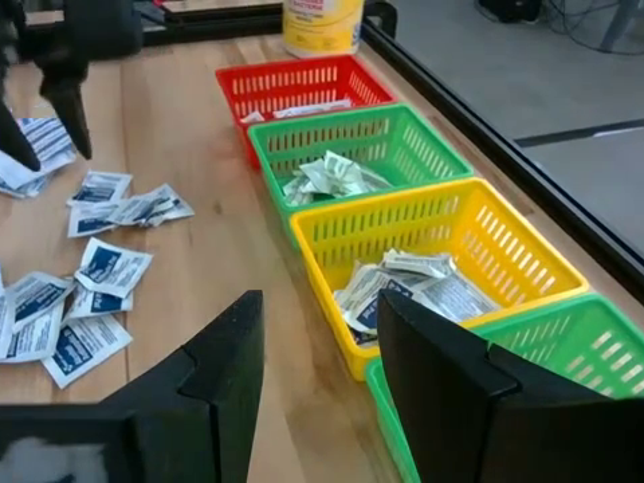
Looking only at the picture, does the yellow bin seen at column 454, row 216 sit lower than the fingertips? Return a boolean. false
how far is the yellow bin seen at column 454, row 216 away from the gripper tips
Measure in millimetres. 262 mm
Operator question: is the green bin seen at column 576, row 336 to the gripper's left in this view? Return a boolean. false
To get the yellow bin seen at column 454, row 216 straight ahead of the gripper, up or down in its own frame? down
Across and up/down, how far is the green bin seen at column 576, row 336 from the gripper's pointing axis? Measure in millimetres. right by 162 mm; down by 90 mm
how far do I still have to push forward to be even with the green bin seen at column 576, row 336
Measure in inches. 5.1 in
